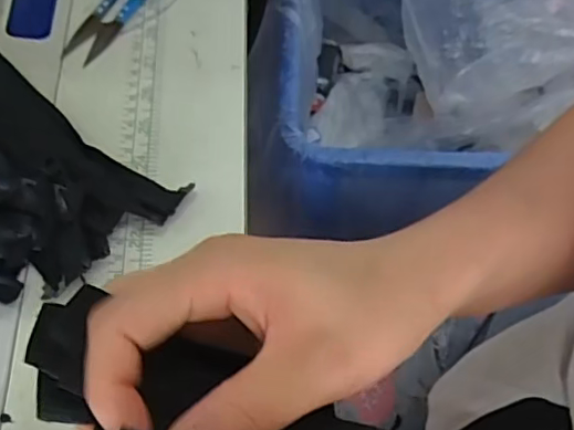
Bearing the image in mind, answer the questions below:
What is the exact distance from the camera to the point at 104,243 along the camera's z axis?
319 mm

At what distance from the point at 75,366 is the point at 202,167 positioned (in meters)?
0.177

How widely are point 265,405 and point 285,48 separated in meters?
0.533

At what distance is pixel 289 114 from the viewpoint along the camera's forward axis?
61.5 cm

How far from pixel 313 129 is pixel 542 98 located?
292 millimetres

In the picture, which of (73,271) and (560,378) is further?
(560,378)

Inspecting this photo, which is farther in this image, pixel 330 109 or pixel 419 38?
pixel 330 109

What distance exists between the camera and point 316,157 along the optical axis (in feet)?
1.933

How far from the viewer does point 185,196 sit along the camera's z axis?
340mm

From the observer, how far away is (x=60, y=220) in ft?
1.061

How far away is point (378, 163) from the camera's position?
0.590m

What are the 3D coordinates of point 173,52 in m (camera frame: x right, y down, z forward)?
(-0.072, -0.101, 0.406)

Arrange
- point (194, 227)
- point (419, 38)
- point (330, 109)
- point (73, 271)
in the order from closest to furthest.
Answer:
point (73, 271) < point (194, 227) < point (419, 38) < point (330, 109)

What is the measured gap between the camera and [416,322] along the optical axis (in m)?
0.213

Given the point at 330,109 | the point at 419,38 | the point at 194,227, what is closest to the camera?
the point at 194,227

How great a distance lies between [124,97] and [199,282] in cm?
22.4

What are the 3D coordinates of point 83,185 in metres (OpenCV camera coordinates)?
(-0.109, -0.016, 0.332)

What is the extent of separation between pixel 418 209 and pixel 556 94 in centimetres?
16.5

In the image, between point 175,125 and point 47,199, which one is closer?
point 47,199

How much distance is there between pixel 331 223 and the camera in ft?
2.091

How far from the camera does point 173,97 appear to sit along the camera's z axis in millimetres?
386

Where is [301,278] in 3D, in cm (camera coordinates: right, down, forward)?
(0.4, 2.0, 20.1)

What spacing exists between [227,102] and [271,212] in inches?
10.30
